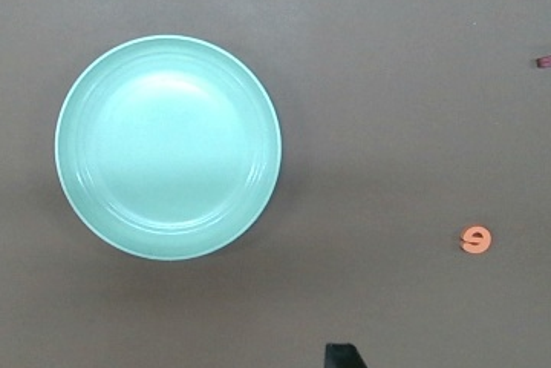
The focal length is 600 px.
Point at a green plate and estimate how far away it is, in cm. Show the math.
Position in the image: (169, 141)
Edges: (55, 147), (280, 147)
Span in the image = 280 - 55 = 225 px
Actual span ≈ 19.6 cm
Distance from the camera = focal length * actual span / span in the image = 600 * 19.6 / 225 = 52.3 cm
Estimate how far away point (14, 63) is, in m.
0.535
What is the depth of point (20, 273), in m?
0.556
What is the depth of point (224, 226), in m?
0.528
